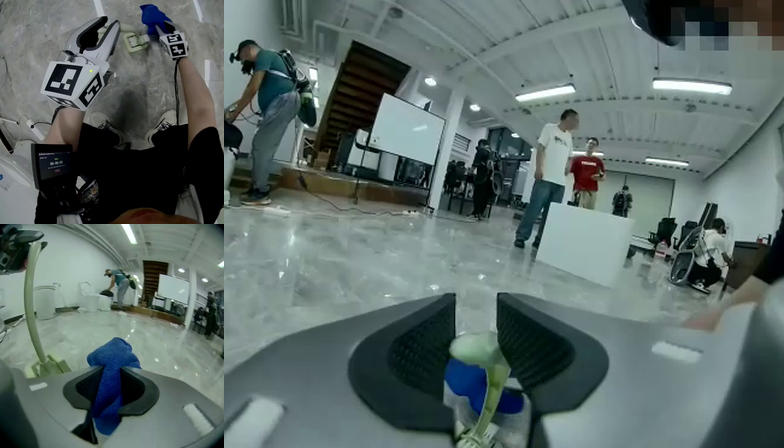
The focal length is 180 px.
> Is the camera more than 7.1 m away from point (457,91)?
No
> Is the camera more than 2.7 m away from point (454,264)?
No
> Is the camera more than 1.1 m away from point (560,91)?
Yes
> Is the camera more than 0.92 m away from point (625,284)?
Yes
